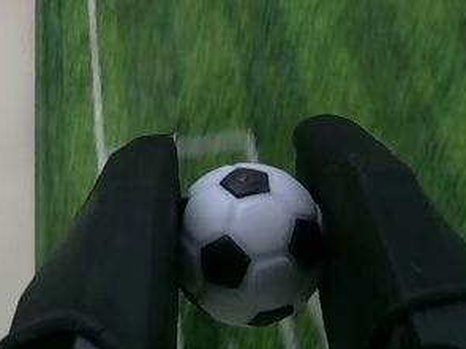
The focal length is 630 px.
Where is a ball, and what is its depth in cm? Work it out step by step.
Position in the image: (250, 247)
Edge pixels: (251, 163), (251, 326)
Apparent size = 326 - 163 = 163 px
Real size ~ 2.1 cm
Distance from the camera = focal length * real size / apparent size = 630 * 2.1 / 163 = 8.1 cm
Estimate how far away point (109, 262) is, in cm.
6.5
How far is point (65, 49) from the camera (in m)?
0.144
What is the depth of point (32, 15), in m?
0.154
